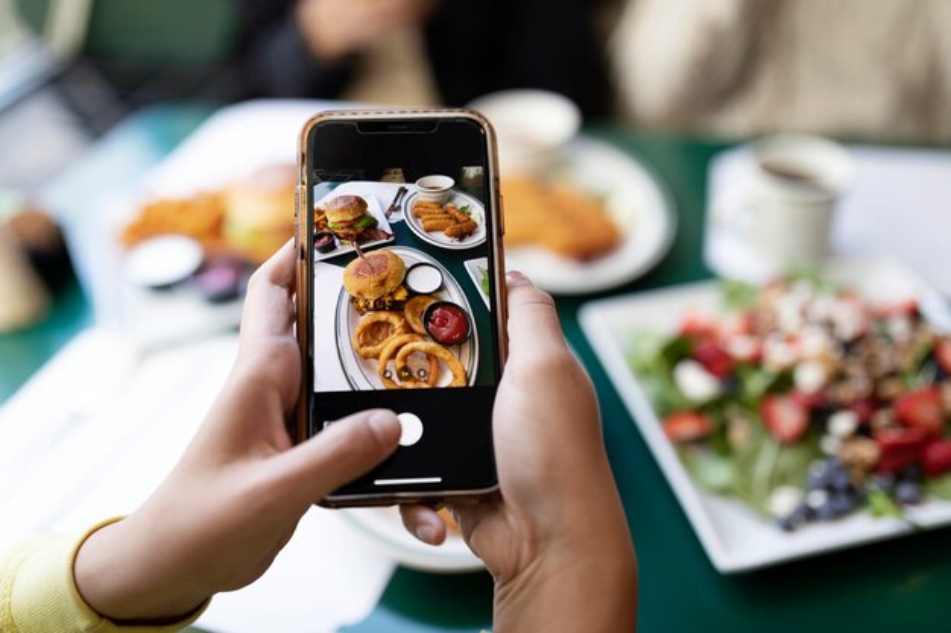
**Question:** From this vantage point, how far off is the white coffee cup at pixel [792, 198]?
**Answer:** about 98.0 centimeters

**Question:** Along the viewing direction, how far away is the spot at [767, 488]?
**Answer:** about 84.2 centimeters

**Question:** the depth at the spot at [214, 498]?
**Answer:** about 62.0 centimeters

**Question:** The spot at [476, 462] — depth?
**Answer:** about 65.5 centimeters

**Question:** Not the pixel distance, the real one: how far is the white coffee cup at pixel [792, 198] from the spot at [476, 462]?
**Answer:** about 43.5 centimeters

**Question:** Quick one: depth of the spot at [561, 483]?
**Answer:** about 65.7 centimeters

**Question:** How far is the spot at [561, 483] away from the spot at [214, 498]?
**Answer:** about 17.2 centimeters

